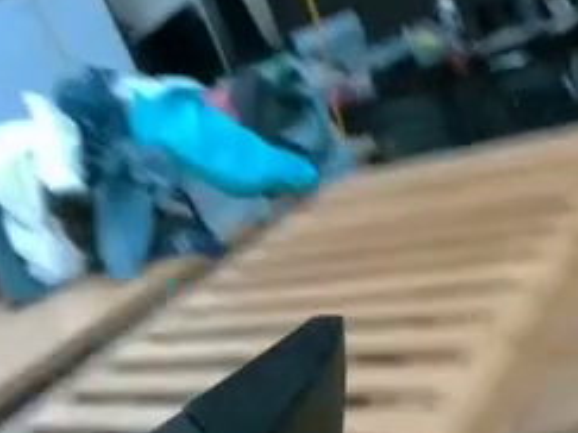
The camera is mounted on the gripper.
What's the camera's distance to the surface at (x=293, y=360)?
88 millimeters
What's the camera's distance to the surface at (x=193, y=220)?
1467 millimeters
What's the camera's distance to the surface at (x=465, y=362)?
284 millimeters
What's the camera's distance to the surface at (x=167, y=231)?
1460 millimeters
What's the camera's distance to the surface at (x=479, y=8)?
2839 millimeters
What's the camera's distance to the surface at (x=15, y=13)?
3392 millimeters
